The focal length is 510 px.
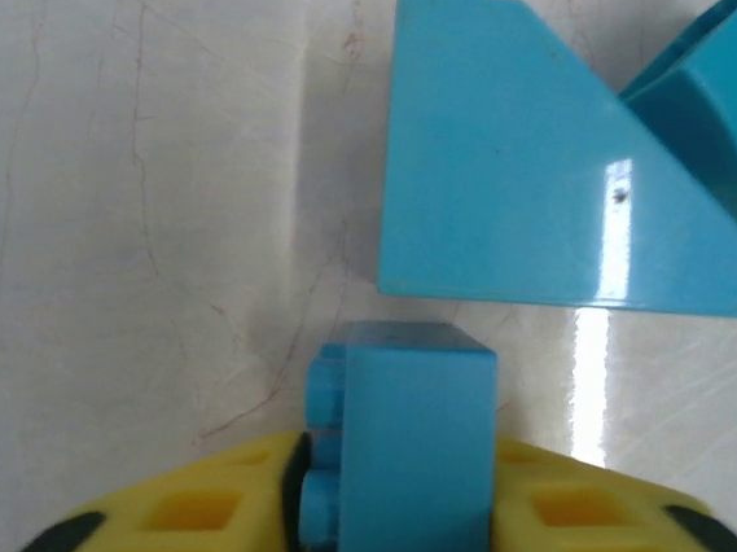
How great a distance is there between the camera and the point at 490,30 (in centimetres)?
6.1

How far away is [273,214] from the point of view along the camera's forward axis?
9.3 centimetres

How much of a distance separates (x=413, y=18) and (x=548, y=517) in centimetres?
6.8

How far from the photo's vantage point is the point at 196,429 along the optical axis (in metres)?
0.094

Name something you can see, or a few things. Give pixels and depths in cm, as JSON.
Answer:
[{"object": "small light blue brick", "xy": [419, 407], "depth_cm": 6.4}]

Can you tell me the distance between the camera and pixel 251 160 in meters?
0.093

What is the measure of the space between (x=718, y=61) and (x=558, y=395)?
5.9cm

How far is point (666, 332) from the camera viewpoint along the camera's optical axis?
0.093 m

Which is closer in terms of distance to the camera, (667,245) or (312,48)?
(667,245)

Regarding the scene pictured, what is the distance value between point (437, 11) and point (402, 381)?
0.152 feet

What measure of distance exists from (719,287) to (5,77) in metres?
0.121

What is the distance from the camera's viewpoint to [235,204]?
3.67 inches

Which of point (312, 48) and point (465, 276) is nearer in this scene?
point (465, 276)

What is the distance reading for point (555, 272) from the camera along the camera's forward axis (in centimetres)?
6.2

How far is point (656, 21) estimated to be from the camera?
0.092 meters

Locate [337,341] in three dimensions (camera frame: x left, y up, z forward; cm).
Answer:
(0.6, -1.2, 9.3)

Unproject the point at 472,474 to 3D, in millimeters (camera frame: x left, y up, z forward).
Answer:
(-13, -25, 64)
